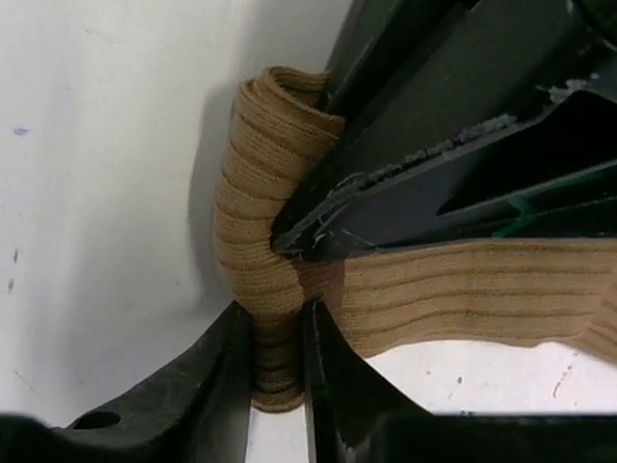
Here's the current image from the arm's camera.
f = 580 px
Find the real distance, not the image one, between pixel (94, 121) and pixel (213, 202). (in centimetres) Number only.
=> 3.1
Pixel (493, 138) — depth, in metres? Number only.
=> 0.080
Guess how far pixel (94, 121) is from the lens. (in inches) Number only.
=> 4.9
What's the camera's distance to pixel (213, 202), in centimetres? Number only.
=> 13.3
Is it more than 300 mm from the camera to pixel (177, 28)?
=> No.
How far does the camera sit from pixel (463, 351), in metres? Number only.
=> 0.186
